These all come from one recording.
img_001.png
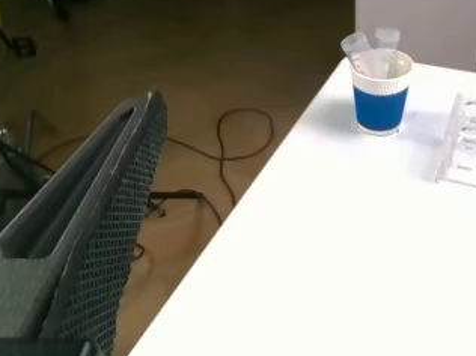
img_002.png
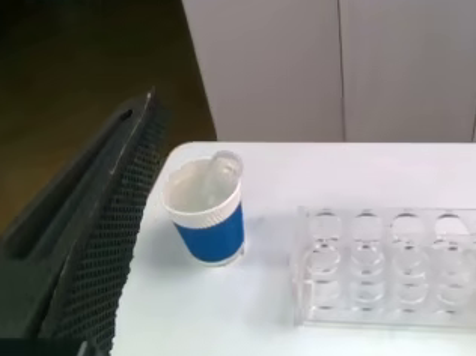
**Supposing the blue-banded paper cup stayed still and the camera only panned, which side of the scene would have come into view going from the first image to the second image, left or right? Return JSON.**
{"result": "right"}

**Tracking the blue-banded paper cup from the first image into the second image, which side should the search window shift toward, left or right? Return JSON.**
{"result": "left"}

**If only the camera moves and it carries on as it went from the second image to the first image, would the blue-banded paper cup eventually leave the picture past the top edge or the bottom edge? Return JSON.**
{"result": "the top edge"}

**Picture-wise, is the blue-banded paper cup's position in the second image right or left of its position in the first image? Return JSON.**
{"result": "left"}

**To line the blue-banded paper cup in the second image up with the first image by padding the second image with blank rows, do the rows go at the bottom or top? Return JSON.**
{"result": "bottom"}

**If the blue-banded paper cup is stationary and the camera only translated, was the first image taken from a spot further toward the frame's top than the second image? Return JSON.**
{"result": "no"}

